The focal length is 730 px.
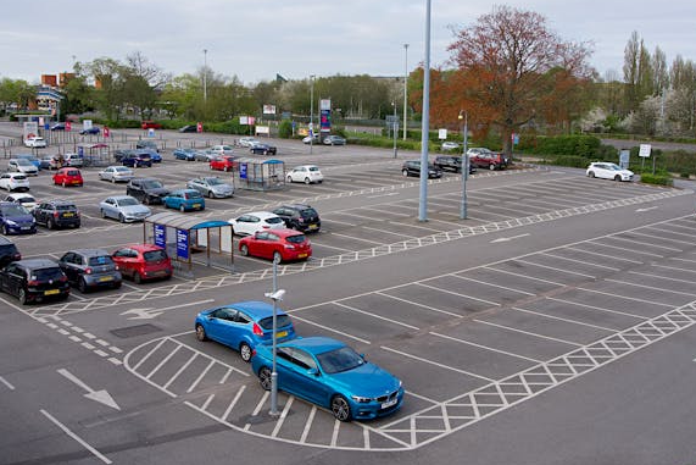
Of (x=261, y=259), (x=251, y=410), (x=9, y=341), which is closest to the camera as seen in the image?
(x=251, y=410)

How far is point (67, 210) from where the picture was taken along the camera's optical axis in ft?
117

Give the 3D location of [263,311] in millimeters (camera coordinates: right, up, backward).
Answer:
(-2142, -2016, -18717)

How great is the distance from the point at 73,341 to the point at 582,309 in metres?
15.3

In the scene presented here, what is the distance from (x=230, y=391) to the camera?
54.0 feet

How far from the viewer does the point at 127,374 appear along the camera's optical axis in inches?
682

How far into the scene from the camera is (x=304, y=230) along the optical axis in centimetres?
3455

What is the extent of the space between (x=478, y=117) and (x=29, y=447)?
5711 cm

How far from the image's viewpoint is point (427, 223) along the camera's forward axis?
38.0m

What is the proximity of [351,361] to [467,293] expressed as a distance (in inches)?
393

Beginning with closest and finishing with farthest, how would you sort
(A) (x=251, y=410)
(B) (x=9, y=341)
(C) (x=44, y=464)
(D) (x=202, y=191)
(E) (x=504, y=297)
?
1. (C) (x=44, y=464)
2. (A) (x=251, y=410)
3. (B) (x=9, y=341)
4. (E) (x=504, y=297)
5. (D) (x=202, y=191)

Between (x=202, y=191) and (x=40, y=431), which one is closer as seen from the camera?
(x=40, y=431)

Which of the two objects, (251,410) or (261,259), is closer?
(251,410)

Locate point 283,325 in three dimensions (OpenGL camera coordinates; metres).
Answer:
(-1.61, -2.31, -18.38)

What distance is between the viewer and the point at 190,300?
23885mm

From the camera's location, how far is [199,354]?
61.7ft

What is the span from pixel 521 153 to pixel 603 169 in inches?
825

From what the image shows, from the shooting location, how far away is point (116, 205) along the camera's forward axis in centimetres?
3858

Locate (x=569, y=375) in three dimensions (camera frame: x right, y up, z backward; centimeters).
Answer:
(531, -341, -1761)

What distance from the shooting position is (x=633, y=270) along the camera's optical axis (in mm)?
28801

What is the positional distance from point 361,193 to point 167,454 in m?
36.0

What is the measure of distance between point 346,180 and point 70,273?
1265 inches

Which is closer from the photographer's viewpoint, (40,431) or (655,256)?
(40,431)
